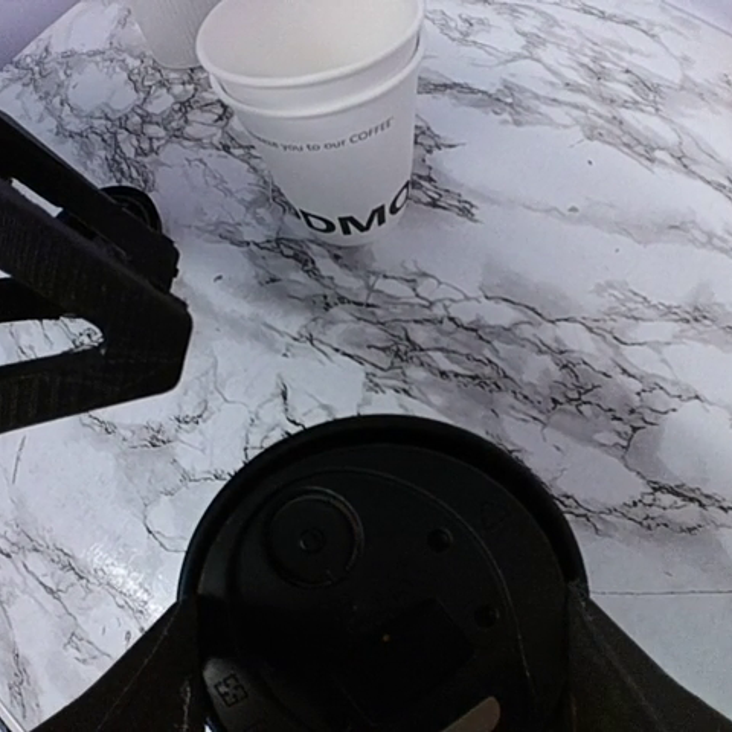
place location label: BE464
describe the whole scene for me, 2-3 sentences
The camera looks down at a table with a marble pattern. Stacked paper cups with printed lettering stand near the top, with part of another cup behind them, and a black angular frame-like part comes in from the left. A round black lid fills the bottom of the view, with dark gripper parts on both sides of it.
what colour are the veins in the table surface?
dark grey
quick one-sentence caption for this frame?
A wrist-camera view of a marbled tabletop with white paper cups near the top and a round black lid at the bottom between dark gripper fingers.
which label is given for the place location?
BE464
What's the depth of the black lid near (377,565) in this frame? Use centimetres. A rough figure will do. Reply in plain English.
The depth of the black lid near (377,565) is 9 cm.
